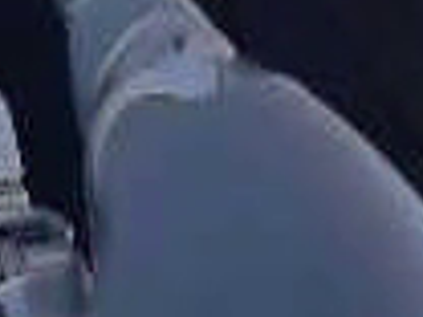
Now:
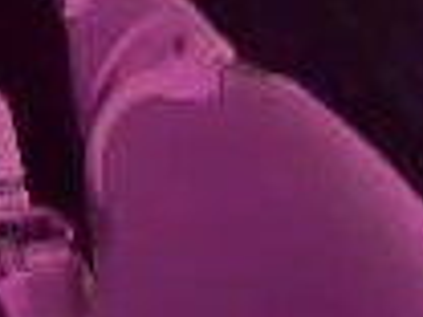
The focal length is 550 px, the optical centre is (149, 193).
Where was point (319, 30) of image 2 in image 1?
[307, 10]
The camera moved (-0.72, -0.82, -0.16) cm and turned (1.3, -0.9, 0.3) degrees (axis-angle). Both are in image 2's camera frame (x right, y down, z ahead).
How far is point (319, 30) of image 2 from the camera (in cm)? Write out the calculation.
In image 1: (307, 10)
Lens distortion: too large to triangulate
Depth ~ 97.5 cm
